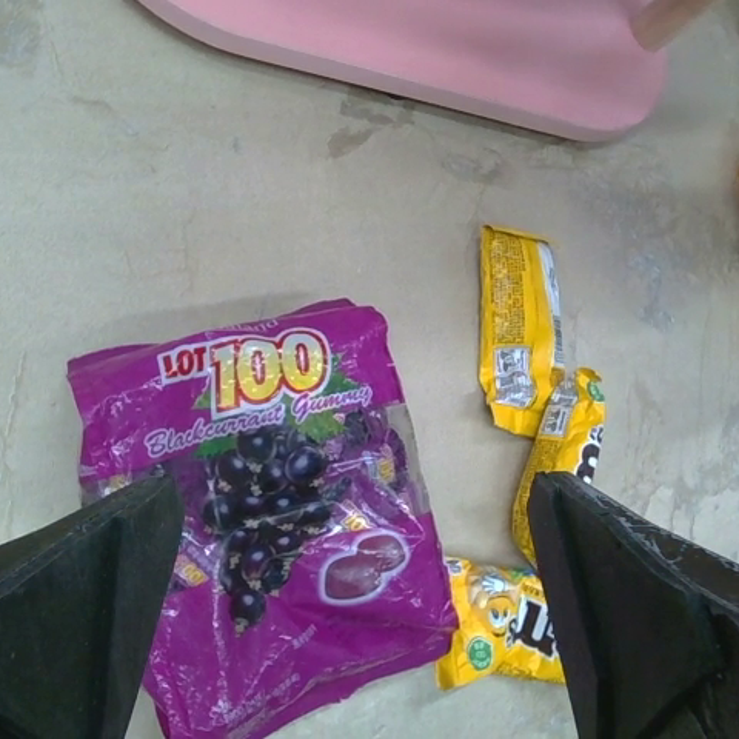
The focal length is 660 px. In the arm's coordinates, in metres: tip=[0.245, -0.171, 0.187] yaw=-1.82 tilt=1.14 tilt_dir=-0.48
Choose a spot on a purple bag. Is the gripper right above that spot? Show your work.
Purple bag: at (253, 408)
Where the gripper would land: (229, 513)
Gap right in the image ≈ 0.004 m
Gap up in the image ≈ 0.039 m
Image right, in the arm's axes = (cos(yaw), sin(yaw)) = (cos(-1.82), sin(-1.82)) = (-0.247, -0.969)
Image up, in the arm's axes = (-sin(yaw), cos(yaw)) = (0.969, -0.247)
Move = gap right * image right + gap up * image up = 0.004 * (-0.247, -0.969) + 0.039 * (0.969, -0.247) = (0.037, -0.014) m
Target = tip + move = (0.245, -0.171) + (0.037, -0.014) = (0.282, -0.185) m
Length of the move = sqrt(0.037^2 + (-0.014)^2) = 0.040 m
Lined up (within 0.02 m)? 0.040 >= 0.02, so no
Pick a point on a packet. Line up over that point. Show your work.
Packet: at (519, 370)
Where the gripper would land: (229, 513)
Gap right in the image ≈ 0.170 m
Gap up in the image ≈ 0.087 m
Image right, in the arm's axes = (cos(yaw), sin(yaw)) = (cos(-1.82), sin(-1.82)) = (-0.247, -0.969)
Image up, in the arm's axes = (-sin(yaw), cos(yaw)) = (0.969, -0.247)
Move = gap right * image right + gap up * image up = 0.170 * (-0.247, -0.969) + 0.087 * (0.969, -0.247) = (0.042, -0.186) m
Target = tip + move = (0.245, -0.171) + (0.042, -0.186) = (0.287, -0.357) m
Length of the move = sqrt(0.042^2 + (-0.186)^2) = 0.191 m
Lined up already (within 0.02 m)? 0.191 >= 0.02, so no
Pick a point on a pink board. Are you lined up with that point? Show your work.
Pink board: at (538, 65)
Where the gripper would land: (229, 513)
Gap right in the image ≈ 0.179 m
Gap up in the image ≈ 0.281 m
Image right, in the arm's axes = (cos(yaw), sin(yaw)) = (cos(-1.82), sin(-1.82)) = (-0.247, -0.969)
Image up, in the arm's axes = (-sin(yaw), cos(yaw)) = (0.969, -0.247)
Move = gap right * image right + gap up * image up = 0.179 * (-0.247, -0.969) + 0.281 * (0.969, -0.247) = (0.228, -0.243) m
Target = tip + move = (0.245, -0.171) + (0.228, -0.243) = (0.473, -0.414) m
Length of the move = sqrt(0.228^2 + (-0.243)^2) = 0.333 m
Lined up (within 0.02 m)? 0.333 >= 0.02, so no
